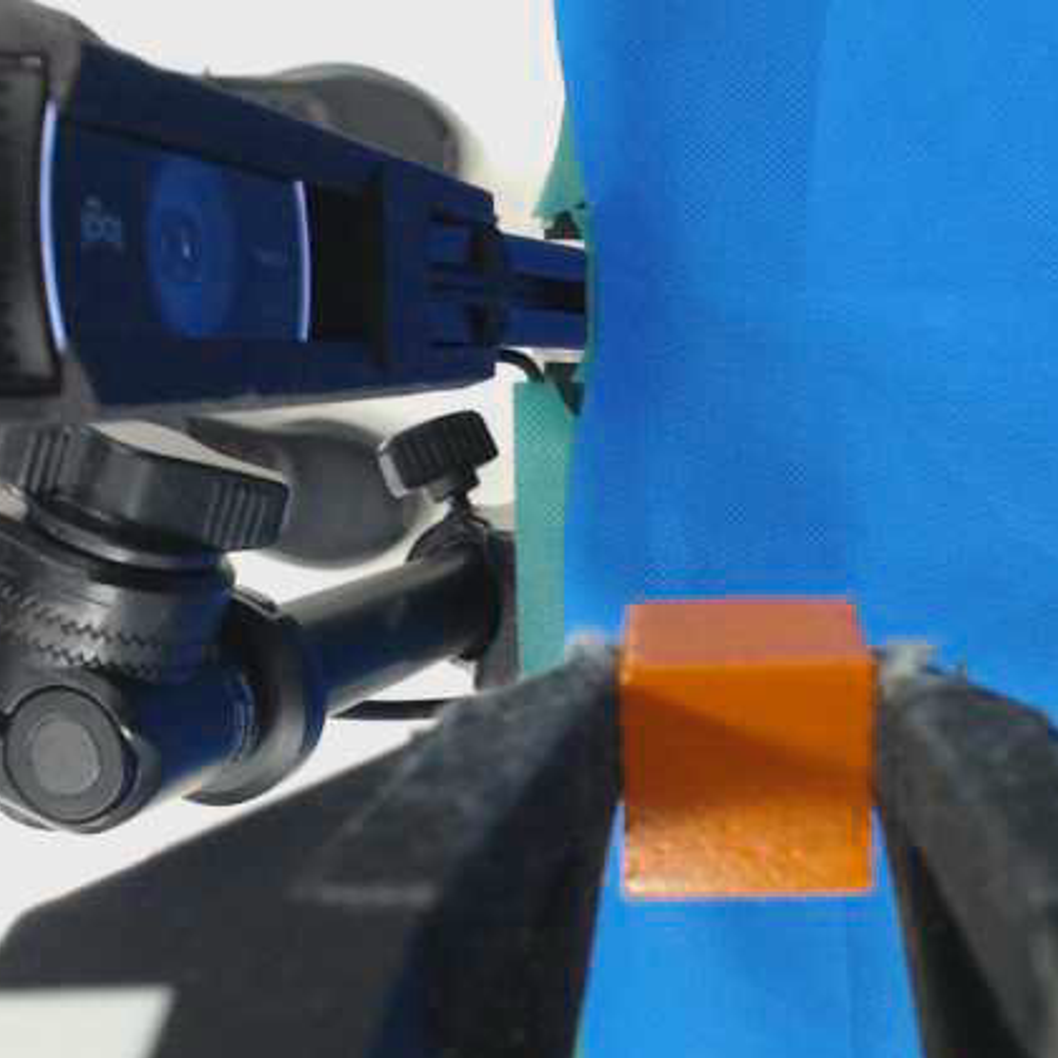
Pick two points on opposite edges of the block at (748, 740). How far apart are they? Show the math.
Actual size ≈ 3.0 cm
Edge pixels: (748, 598), (748, 898)
Size in pixels = 898 - 598 = 300 px
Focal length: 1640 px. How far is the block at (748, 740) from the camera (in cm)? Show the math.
Depth = focal length × actual size / size in pixels = 1640 × 3.0 / 300 = 16.4 cm
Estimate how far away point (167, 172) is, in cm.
15.8
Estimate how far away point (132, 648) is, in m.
0.24
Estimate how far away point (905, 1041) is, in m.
0.37
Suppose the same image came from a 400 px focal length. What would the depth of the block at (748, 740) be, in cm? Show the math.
Depth = focal length × actual size / size in pixels = 400 × 3.0 / 300 = 4.0 cm
